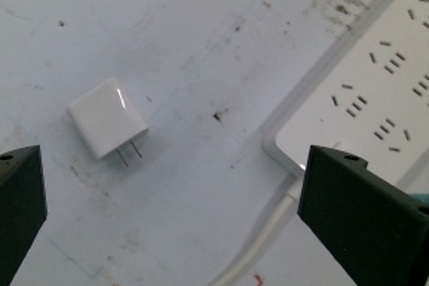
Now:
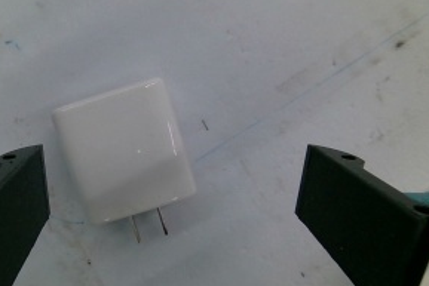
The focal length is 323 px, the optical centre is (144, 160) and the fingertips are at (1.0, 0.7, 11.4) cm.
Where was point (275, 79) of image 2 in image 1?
[178, 64]
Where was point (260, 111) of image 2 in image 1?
[176, 83]
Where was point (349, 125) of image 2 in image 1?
[227, 76]
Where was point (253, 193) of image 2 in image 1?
[187, 128]
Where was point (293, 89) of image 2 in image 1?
[189, 67]
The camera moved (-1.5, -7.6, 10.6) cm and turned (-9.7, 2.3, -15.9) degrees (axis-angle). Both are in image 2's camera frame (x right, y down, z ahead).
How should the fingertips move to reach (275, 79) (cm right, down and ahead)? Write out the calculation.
In image 1: (178, 64)
Lens distortion: small
Without the rotation = (178, 64) rotated by (9.7, -2.3, 15.9) degrees = (201, 15)
Parallax in x = 201 − 275 = -74 px
Pixels from centre = 201 − 144 = 57 px
Depth = (focal length × move right − pixels from centre × move ahead) ÷ parallax = (323 × (-1.5) − 57 × 10.6) ÷ (-74) = (-484.5 − 604.2) ÷ (-74) = -1088.7 ÷ (-74) = 14.7 cm
Right of the camera = (x − centre x) × depth ÷ focal length = (275 − 144) × 14.7 ÷ 323 = 6.0 cm
Down from the camera = (y − centre y) × depth ÷ focal length = (79 − 160) × 14.7 ÷ 323 = -3.7 cm
From the fingertips = (right, down, depth) − fingertips = (6.0, -3.7, 14.7) − (1.0, 0.7, 11.4) = (5.0, -4.4, 3.3) cm
Would closing now pinch that exact spot? no
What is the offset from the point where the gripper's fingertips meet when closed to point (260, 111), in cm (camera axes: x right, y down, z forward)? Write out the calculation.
In image 1: (176, 83)
Lens distortion: small
Without the rotation = (176, 83) rotated by (9.7, -2.3, 15.9) degrees = (193, 34)
Parallax in y = 34 − 111 = -77 px
Pixels from centre = 34 − 160 = -126 px
Depth = (focal length × move down − pixels from centre × move ahead) ÷ parallax = (323 × (-7.6) − (-126) × 10.6) ÷ (-77) = (-2454.8 − (-1335.6)) ÷ (-77) = -1119.2 ÷ (-77) = 14.5 cm
Right of the camera = (x − centre x) × depth ÷ focal length = (260 − 144) × 14.5 ÷ 323 = 5.2 cm
Down from the camera = (y − centre y) × depth ÷ focal length = (111 − 160) × 14.5 ÷ 323 = -2.2 cm
From the fingertips = (right, down, depth) − fingertips = (5.2, -2.2, 14.5) − (1.0, 0.7, 11.4) = (4.2, -2.9, 3.1) cm
Would closing now pinch that exact spot? no
